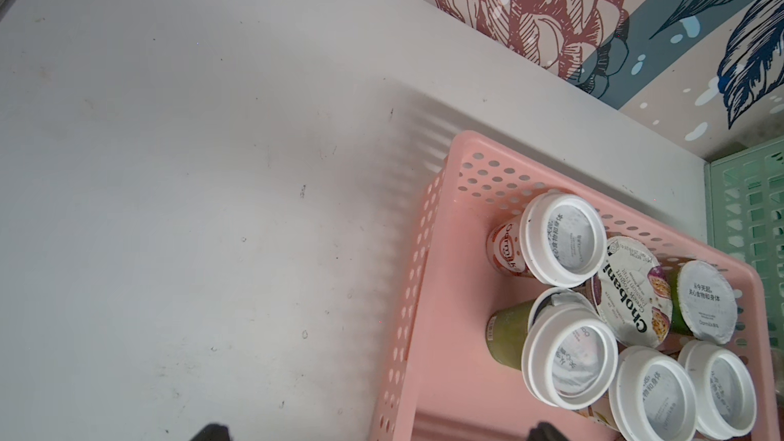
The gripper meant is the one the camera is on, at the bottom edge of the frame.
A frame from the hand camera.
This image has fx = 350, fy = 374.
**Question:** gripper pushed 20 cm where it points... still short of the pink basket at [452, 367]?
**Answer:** No.

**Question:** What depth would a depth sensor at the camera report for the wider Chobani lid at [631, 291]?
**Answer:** About 30.8 cm.

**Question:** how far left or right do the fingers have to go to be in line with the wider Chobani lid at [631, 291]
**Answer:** Right 22.5 cm.

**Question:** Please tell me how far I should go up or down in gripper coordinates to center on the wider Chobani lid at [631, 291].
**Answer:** Down 8.9 cm.

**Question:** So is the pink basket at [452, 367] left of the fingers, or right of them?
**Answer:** Right.

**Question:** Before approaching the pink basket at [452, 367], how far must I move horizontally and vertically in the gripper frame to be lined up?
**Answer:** Right 6.2 cm, then down 13.7 cm.

